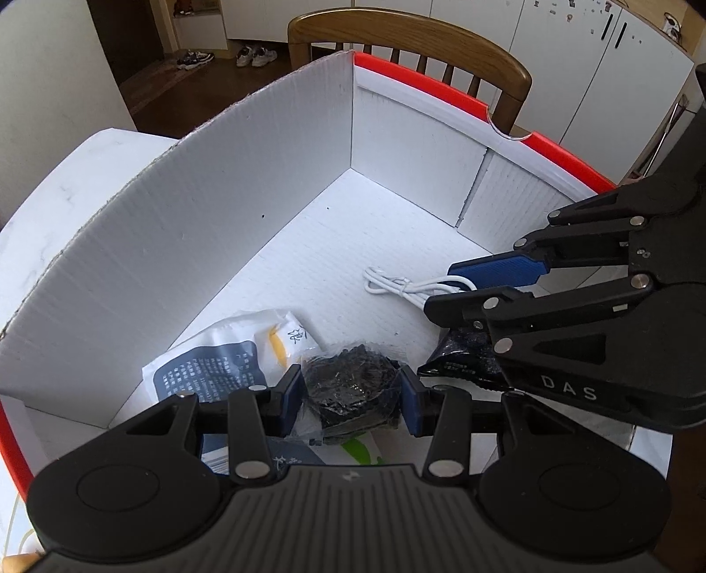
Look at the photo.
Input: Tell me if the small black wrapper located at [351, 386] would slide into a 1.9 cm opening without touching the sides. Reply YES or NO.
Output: NO
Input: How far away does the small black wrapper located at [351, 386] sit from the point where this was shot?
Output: Looking through the camera, the small black wrapper located at [351, 386] is about 13.3 cm away.
